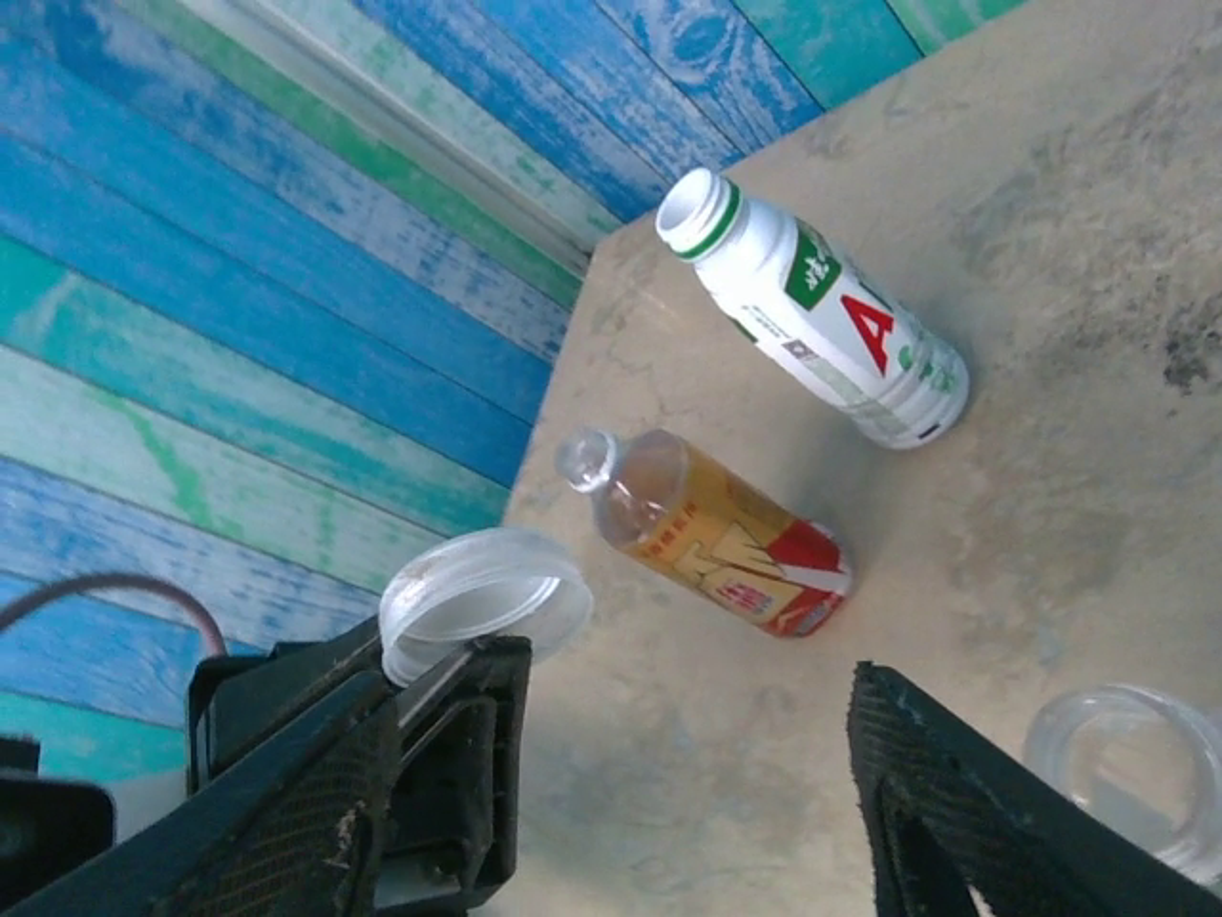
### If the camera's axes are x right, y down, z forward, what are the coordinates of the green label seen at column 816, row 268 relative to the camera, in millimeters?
94, -85, 343

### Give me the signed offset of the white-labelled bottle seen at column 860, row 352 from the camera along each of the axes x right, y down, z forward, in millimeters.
122, -50, 366

